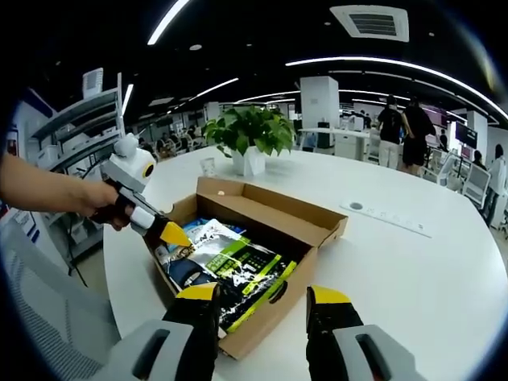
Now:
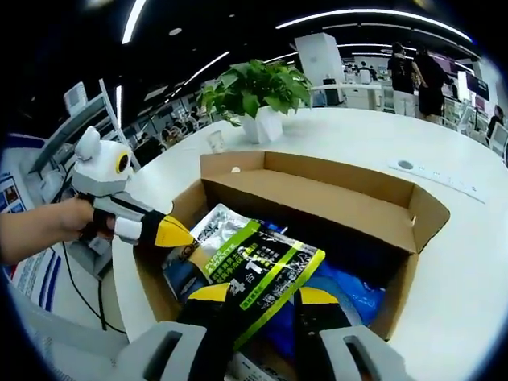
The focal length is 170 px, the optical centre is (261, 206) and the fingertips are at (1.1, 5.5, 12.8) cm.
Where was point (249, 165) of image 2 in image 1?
[231, 191]
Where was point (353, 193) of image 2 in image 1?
[301, 221]
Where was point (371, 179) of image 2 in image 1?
[315, 212]
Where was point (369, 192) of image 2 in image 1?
[313, 221]
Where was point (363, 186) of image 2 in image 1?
[309, 216]
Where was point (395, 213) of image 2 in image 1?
[322, 232]
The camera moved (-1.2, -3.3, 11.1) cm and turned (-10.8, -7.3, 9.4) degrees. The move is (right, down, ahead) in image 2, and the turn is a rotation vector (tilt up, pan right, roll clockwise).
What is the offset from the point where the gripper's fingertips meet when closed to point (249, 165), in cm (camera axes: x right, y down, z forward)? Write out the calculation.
Same point in image 1: (231, 191)
Lens distortion: small
Without the rotation = (231, 191) rotated by (10.8, 7.3, -9.4) degrees = (248, 162)
Parallax in y = 162 - 165 = -3 px, too small to triangulate
Depth by eye ≈ 33.2 cm
Right of the camera = (x - centre x) · depth / focal length = (249 - 261) · 33.2 / 170 = -2.3 cm
Down from the camera = (y - centre y) · depth / focal length = (165 - 206) · 33.2 / 170 = -8.0 cm
From the fingertips = (right, down, depth) - fingertips = (-2.3, -8.0, 33.2) - (1.1, 5.5, 12.8) = (-3.4, -13.5, 20.4) cm
Between the fingers? no
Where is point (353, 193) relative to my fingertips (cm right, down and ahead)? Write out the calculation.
Same point in image 1: (301, 221)
Lens distortion: too large to triangulate
Depth by eye ≈ 22.2 cm
Right of the camera ≈ 13.3 cm
Down from the camera ≈ -1.8 cm
From the fingertips = (right, down, depth) - fingertips = (13.3, -1.8, 22.2) - (1.1, 5.5, 12.8) = (12.2, -7.3, 9.4) cm
Between the fingers? no
